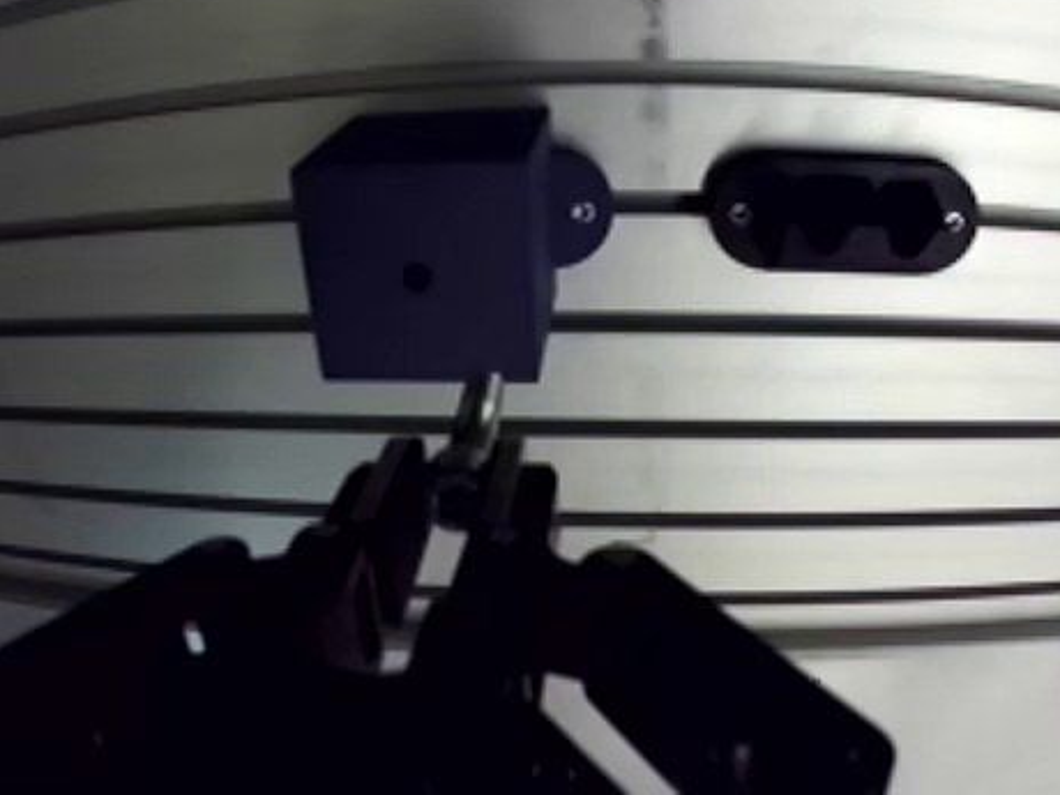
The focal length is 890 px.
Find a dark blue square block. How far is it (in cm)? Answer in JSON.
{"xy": [418, 187], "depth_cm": 25.4}
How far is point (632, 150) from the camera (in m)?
0.316
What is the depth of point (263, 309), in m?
0.354
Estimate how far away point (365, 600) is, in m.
0.135
